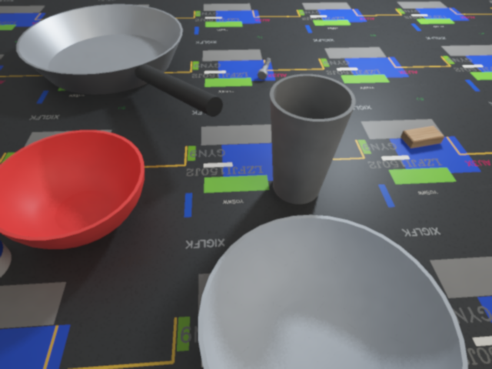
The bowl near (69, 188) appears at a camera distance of 0.368 metres.
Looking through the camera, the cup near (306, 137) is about 0.291 metres away.
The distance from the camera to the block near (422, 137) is 0.427 metres.
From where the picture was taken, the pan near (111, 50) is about 0.584 metres away.
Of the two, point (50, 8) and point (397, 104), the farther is point (50, 8).
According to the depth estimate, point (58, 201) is 0.357 metres from the camera.
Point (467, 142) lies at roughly 0.440 metres from the camera.
